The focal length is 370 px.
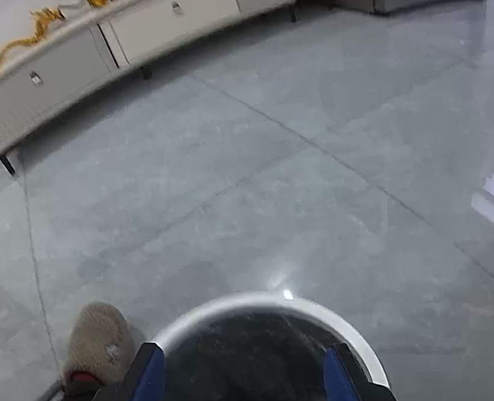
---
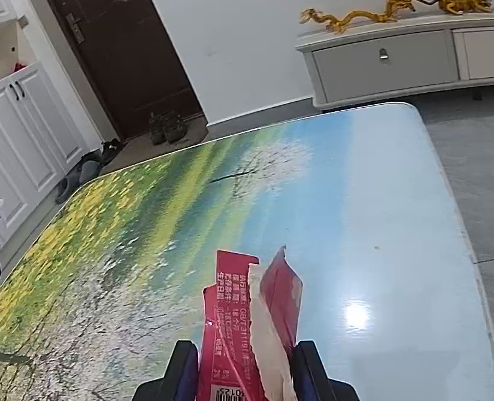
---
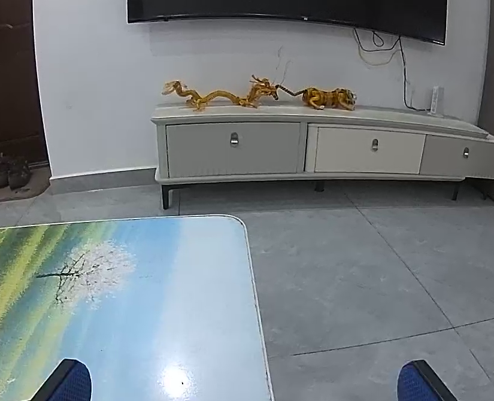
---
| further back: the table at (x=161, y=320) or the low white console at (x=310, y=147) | The low white console. |
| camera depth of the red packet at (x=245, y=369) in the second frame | 9.9cm. |
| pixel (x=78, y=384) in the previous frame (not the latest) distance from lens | 24.4cm. |
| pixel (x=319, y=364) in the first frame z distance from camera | 36.9cm. |
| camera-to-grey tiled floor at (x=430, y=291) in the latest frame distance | 109.5cm. |
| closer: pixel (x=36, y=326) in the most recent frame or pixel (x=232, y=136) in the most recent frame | Pixel (x=36, y=326) in the most recent frame. |
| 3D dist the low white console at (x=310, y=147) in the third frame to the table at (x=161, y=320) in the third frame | 134.4cm. |
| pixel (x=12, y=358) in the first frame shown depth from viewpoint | 68.1cm. |
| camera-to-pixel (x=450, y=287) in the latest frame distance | 111.3cm. |
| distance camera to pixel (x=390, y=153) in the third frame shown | 163.8cm. |
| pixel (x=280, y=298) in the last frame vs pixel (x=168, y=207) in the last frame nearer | Pixel (x=280, y=298) in the last frame. |
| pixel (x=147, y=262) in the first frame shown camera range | 79.4cm. |
